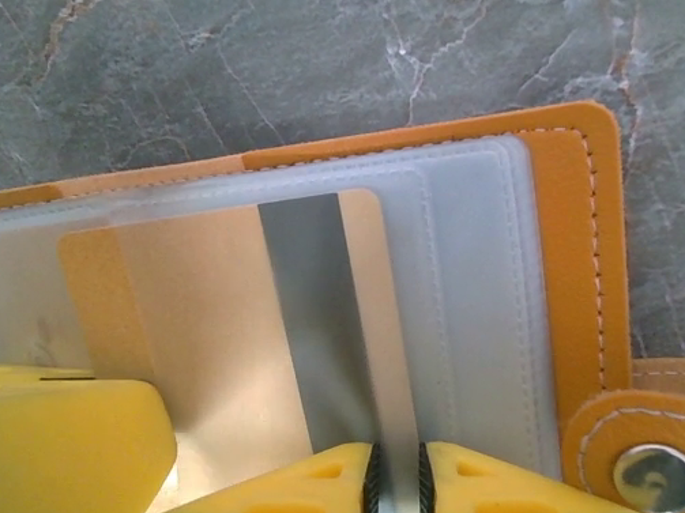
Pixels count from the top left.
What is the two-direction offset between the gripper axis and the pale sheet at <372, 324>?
5 millimetres left, then 28 millimetres up.
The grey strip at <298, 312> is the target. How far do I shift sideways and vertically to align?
17 millimetres left, then 28 millimetres up.
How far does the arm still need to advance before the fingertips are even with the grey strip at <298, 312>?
Approx. 5 millimetres.
